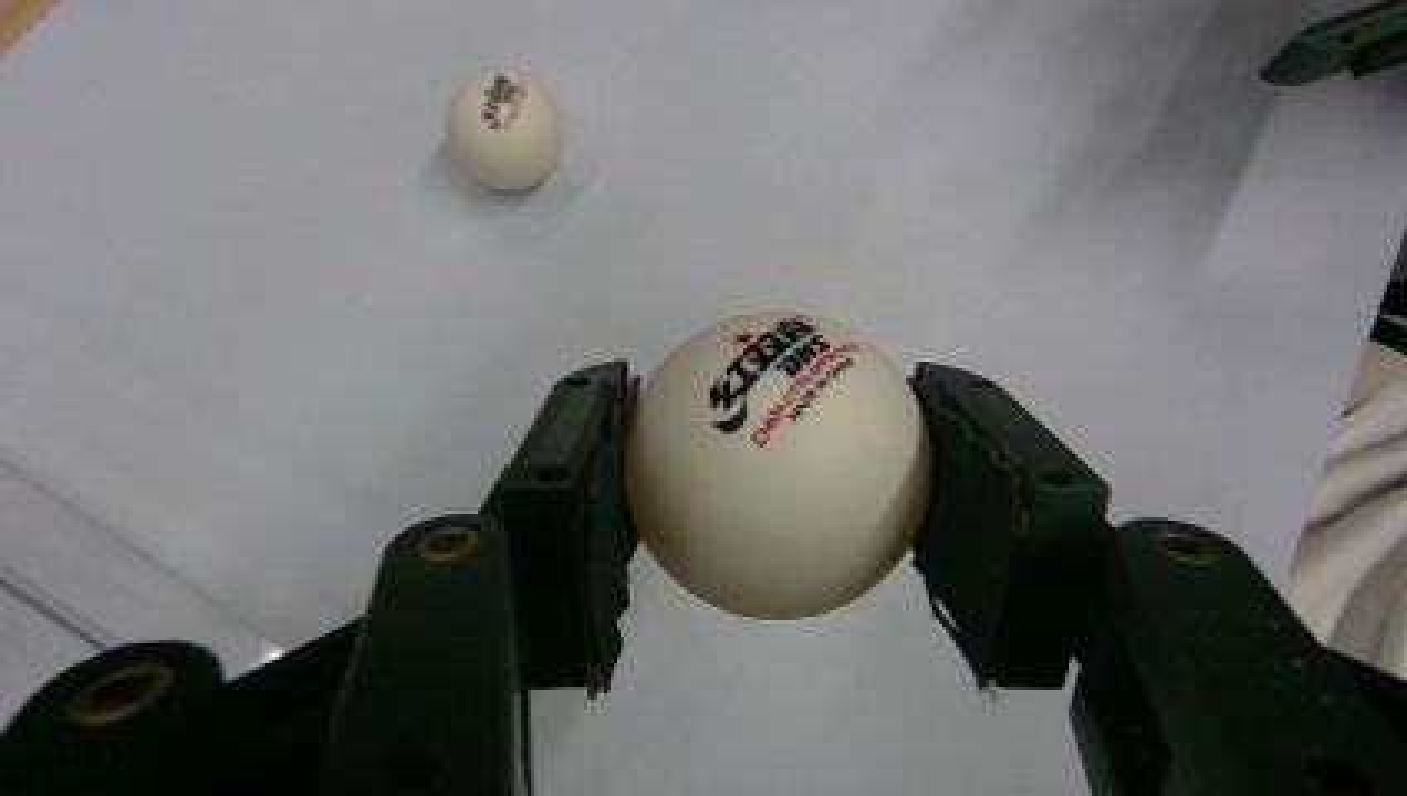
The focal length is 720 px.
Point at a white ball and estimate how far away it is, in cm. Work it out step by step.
Pixel: (506, 117)
Endpoints: (506, 71), (506, 187)
Size in the image = 187 - 71 = 116 px
True size ≈ 3.7 cm
Depth = focal length × true size / size in the image = 720 × 3.7 / 116 = 23.0 cm
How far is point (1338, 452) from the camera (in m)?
0.286
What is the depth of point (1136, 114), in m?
0.291
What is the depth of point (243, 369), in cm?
24.6
